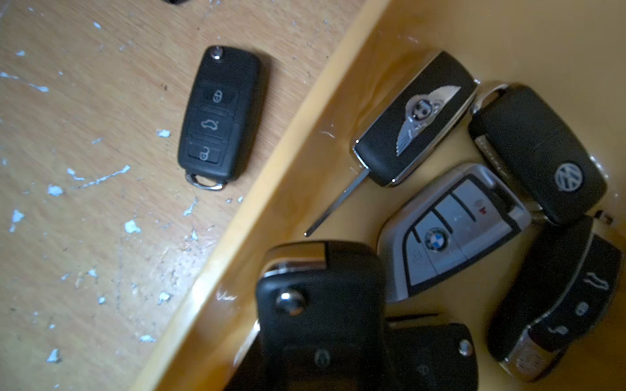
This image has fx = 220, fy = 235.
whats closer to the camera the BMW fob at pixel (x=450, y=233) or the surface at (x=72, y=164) The BMW fob at pixel (x=450, y=233) is closer to the camera.
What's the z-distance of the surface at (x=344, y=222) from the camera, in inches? Approximately 4.7 in.
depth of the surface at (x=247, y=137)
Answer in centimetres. It's about 11.4 cm away.
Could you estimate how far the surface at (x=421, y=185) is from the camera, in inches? About 4.6 in from the camera.
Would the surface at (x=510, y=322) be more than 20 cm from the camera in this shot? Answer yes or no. No.
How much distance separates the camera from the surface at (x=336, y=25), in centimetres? It's 12.5 cm away.
